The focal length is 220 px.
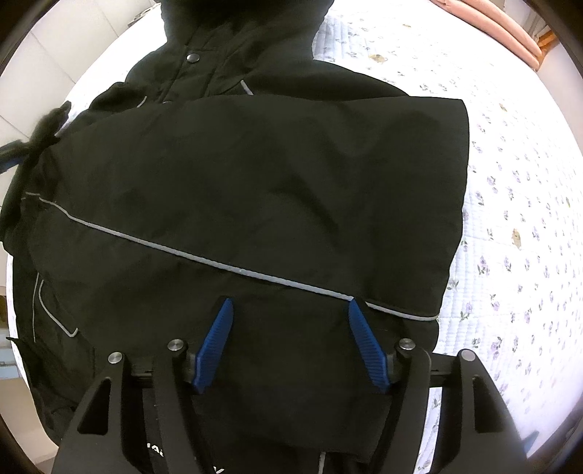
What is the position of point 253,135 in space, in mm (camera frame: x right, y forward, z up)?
(-27, 152, 82)

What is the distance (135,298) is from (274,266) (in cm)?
11.2

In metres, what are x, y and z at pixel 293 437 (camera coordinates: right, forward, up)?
(0.003, 0.118, -0.136)

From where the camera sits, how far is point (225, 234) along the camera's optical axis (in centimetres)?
14.8

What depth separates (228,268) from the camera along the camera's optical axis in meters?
0.14

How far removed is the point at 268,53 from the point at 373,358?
0.887 ft

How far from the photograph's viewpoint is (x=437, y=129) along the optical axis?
5.14 inches

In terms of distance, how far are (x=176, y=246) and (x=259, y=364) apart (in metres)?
0.10

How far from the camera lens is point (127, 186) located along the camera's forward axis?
156 millimetres

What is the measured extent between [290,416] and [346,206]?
0.15 m

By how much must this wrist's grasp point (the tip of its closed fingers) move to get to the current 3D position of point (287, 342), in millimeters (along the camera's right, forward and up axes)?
(-3, 3, -24)

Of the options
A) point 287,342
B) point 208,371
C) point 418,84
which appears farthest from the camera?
point 418,84

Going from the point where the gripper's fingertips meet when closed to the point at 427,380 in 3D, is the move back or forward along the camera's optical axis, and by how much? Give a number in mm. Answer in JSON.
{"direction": "back", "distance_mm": 75}

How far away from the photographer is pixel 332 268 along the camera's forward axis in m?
0.14

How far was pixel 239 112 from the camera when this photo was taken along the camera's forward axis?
0.15 m

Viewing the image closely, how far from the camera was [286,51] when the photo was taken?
171 mm

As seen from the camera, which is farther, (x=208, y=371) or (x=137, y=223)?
(x=137, y=223)

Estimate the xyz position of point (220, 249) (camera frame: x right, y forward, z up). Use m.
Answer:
(-0.046, 0.146, -0.002)

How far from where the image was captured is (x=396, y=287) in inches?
5.22

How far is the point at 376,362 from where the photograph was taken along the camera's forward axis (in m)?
0.07

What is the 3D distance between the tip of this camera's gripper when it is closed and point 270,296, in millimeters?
17

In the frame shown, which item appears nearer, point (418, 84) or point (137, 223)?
point (137, 223)

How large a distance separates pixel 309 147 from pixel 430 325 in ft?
0.49

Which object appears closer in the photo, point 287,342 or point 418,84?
point 287,342

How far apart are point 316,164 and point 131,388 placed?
0.531 feet

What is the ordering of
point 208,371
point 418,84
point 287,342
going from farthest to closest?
point 418,84 > point 287,342 > point 208,371

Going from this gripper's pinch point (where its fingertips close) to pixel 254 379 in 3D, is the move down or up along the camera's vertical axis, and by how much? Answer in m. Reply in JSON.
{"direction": "down", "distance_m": 0.050}
